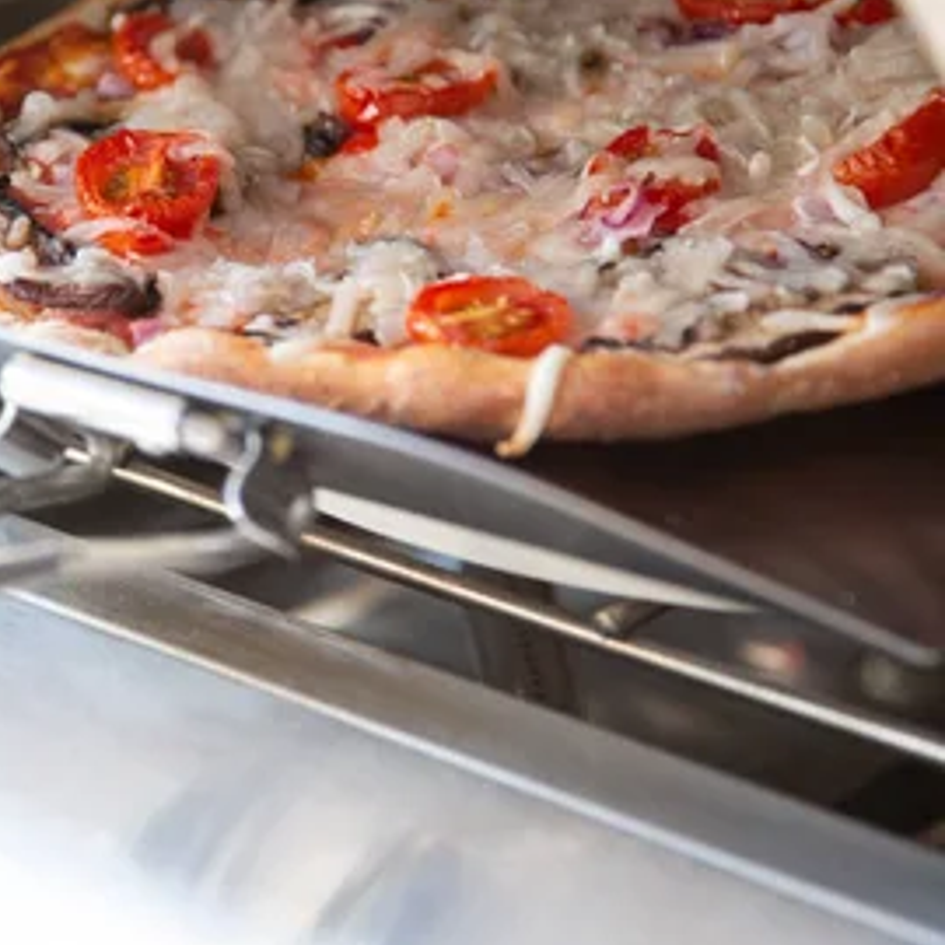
Measured from the camera, the metal bracket is 717 mm away.
From the sliced red tomato at (491, 316) to the metal bracket at (148, 432) it is 118 mm.
The z-distance from the camera to the sliced red tomato at (491, 316) is 816 mm.
The estimate for the length of the sliced red tomato at (491, 316) is 29 mm.
